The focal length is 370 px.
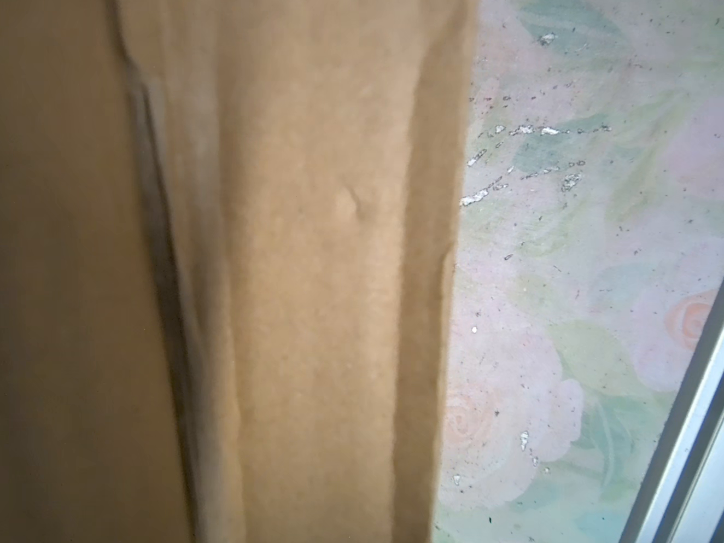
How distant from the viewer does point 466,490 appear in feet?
0.754

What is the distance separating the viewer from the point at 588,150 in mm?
221

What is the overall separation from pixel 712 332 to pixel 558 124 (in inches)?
5.37

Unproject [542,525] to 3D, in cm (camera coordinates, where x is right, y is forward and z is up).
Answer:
(11.2, 23.4, -14.9)

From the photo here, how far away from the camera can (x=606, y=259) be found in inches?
8.85

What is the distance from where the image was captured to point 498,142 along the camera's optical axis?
21.9cm

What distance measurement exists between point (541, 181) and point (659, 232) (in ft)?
0.220

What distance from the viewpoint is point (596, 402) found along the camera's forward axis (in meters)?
0.230

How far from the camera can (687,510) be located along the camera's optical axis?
236 millimetres

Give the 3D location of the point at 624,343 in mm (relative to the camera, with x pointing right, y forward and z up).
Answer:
(145, 228, -40)

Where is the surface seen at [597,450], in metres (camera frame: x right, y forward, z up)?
(0.138, 0.232, -0.101)

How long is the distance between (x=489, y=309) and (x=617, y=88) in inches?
4.71

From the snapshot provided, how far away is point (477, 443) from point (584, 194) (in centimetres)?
14.4

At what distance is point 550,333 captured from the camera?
226 mm

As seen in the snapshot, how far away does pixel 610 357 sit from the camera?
0.749 ft

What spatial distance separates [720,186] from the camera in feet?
0.738

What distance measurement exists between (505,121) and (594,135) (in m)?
0.045

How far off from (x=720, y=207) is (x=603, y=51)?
97 mm
